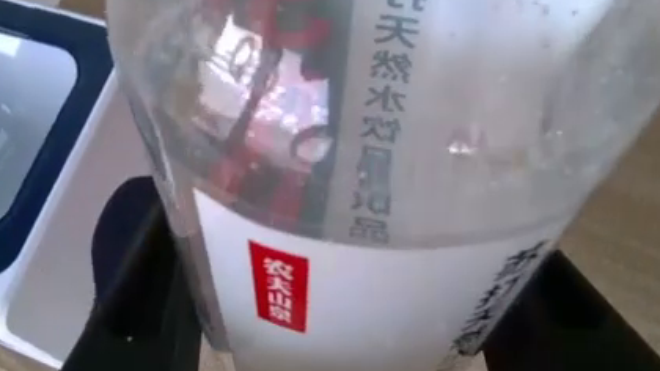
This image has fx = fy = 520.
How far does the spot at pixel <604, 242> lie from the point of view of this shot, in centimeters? Depth: 22.0 centimeters.
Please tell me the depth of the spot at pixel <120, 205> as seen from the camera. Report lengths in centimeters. Around 19.5 centimeters.
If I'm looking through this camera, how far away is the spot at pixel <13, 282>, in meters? I'd say 0.156 meters.
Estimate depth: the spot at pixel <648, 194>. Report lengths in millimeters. Estimated at 229 millimeters.
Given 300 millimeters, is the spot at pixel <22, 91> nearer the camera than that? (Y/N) Y.
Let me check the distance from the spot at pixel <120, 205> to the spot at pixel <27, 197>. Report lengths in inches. Somewhere around 1.4 inches.
